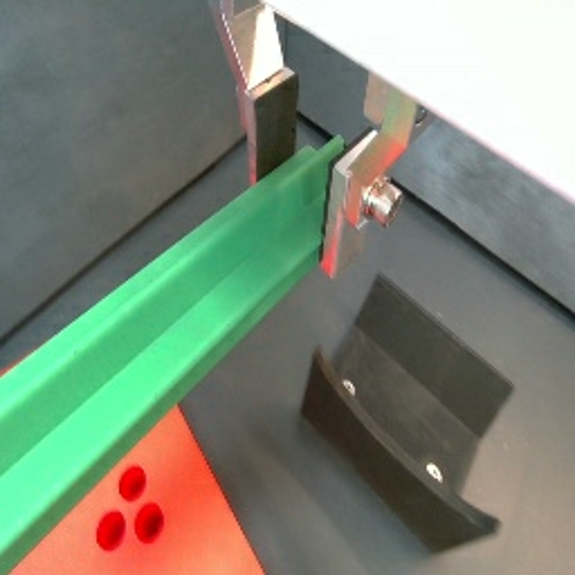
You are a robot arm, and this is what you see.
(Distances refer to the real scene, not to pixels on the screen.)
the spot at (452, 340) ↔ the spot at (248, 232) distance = 21.0 cm.
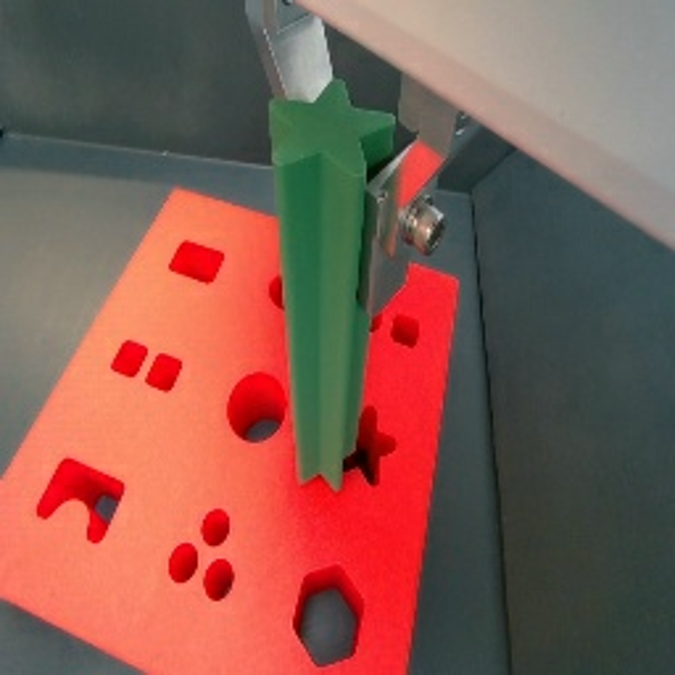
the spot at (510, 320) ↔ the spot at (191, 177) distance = 31.0 cm.
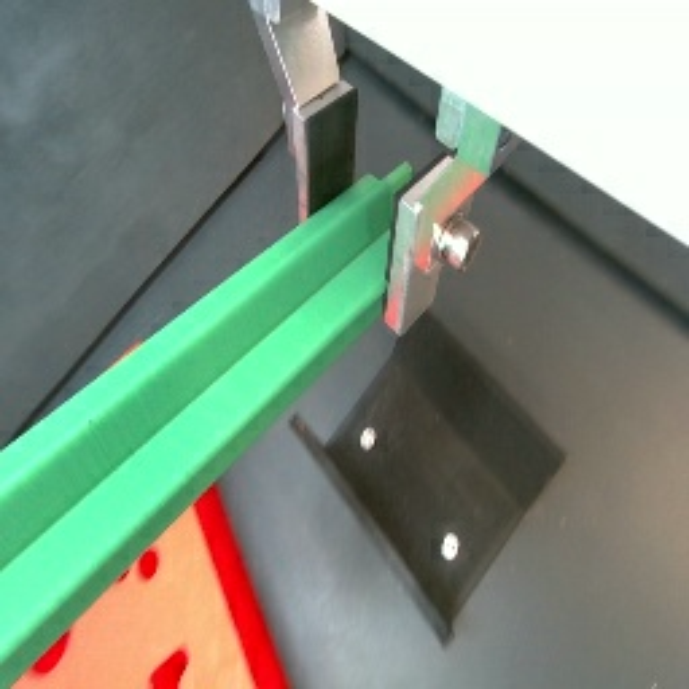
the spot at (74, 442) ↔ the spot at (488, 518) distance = 24.5 cm.
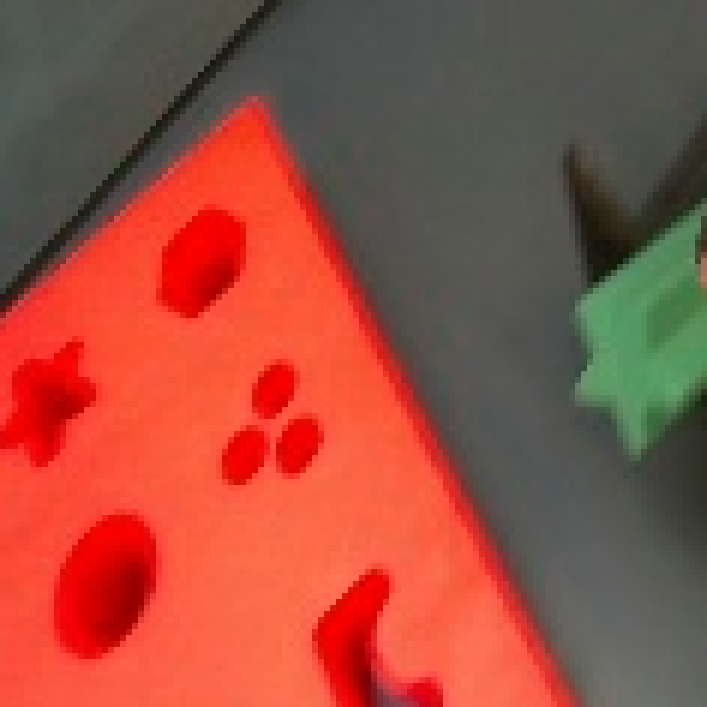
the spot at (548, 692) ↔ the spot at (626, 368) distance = 8.1 cm.
